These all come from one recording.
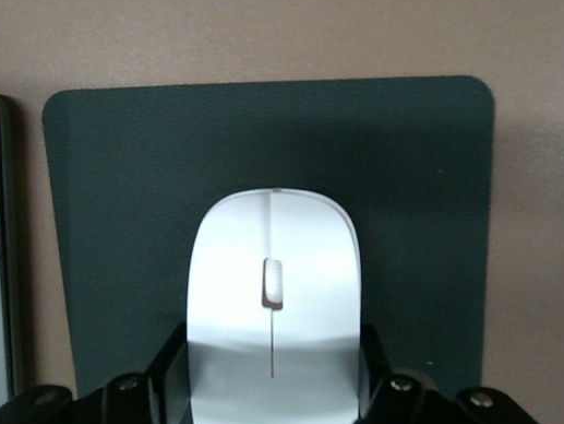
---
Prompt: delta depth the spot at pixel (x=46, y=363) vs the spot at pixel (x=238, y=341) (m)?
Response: 0.039

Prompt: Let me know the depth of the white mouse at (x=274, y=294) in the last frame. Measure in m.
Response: 0.137

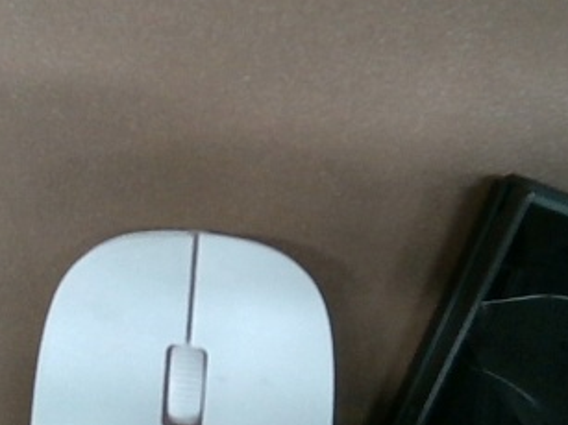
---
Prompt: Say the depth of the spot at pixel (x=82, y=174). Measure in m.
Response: 0.139

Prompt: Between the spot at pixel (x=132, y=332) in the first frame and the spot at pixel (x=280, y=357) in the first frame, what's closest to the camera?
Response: spot at pixel (x=280, y=357) in the first frame

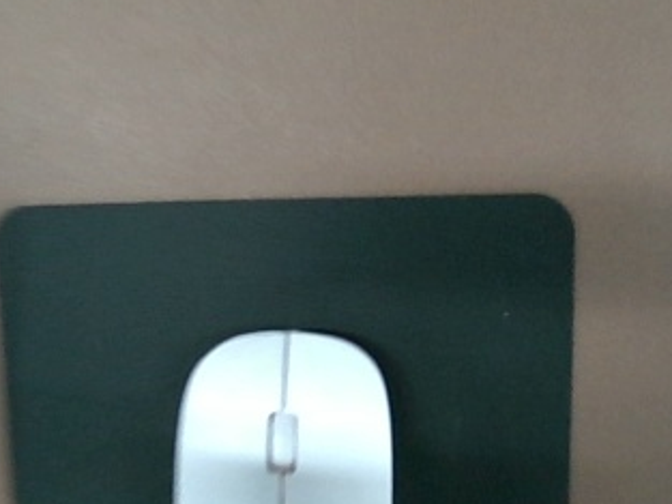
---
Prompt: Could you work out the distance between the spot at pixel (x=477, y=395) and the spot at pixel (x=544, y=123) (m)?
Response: 0.076

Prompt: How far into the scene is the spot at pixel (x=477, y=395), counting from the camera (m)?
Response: 0.231

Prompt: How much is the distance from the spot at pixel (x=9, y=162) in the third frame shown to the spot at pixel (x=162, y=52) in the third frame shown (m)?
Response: 0.053

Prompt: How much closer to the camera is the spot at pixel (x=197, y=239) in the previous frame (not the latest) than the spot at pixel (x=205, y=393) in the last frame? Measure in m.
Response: 0.091

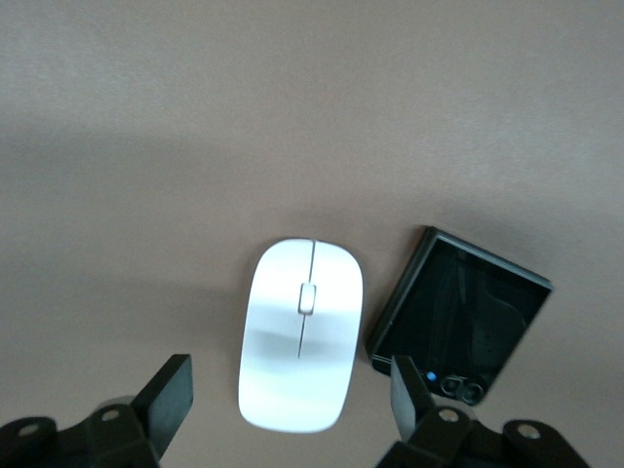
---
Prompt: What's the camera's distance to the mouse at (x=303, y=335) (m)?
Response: 0.183

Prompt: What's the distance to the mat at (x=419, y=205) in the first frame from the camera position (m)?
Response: 0.151

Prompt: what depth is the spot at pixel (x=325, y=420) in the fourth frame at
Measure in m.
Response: 0.198

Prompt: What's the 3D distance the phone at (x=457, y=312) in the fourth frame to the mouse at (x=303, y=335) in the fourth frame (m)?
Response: 0.079

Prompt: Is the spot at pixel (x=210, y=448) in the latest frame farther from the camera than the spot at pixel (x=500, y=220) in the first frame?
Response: yep

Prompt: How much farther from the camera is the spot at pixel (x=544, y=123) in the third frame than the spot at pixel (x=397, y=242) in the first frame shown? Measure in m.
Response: 0.070

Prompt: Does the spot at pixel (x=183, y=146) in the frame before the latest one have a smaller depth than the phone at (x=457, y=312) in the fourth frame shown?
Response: nope

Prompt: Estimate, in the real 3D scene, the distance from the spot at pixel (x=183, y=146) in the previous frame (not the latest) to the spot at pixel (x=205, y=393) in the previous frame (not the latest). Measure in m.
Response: 0.068

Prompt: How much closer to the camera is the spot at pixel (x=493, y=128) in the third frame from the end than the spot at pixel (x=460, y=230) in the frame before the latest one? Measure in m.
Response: 0.082

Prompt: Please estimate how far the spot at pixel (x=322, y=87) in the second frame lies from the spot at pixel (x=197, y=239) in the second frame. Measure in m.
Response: 0.038

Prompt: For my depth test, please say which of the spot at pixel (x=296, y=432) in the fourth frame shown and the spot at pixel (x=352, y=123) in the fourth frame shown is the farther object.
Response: spot at pixel (x=296, y=432) in the fourth frame shown

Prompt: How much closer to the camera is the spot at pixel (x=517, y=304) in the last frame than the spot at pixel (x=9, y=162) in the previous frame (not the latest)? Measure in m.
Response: 0.042

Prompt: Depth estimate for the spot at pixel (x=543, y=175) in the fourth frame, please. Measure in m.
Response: 0.194

